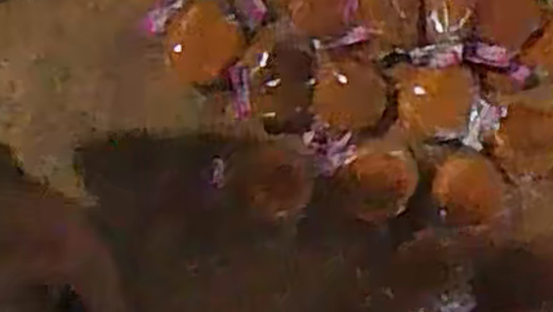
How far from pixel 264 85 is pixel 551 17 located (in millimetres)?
320

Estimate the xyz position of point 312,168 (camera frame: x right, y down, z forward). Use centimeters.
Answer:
(3.7, 1.3, 88.9)

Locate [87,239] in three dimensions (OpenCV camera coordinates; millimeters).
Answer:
(-197, 86, 888)

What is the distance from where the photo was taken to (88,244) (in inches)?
34.92

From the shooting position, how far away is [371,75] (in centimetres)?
89.1

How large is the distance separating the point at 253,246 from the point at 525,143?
0.306 metres

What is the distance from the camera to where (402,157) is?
0.893 meters

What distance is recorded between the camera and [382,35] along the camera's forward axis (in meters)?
0.885

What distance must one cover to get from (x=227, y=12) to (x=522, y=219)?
37.6cm

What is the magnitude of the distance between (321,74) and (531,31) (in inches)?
9.12

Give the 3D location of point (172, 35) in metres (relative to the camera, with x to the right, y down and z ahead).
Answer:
(-0.107, -0.124, 0.880)

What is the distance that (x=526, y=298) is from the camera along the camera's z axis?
0.893m

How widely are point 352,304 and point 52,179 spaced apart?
13.23 inches

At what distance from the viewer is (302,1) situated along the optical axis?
2.902 feet

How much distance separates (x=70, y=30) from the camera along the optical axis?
87.7 cm

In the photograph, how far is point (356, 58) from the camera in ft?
2.913

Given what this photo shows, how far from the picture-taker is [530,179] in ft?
2.973

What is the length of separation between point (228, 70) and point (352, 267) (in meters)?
0.240
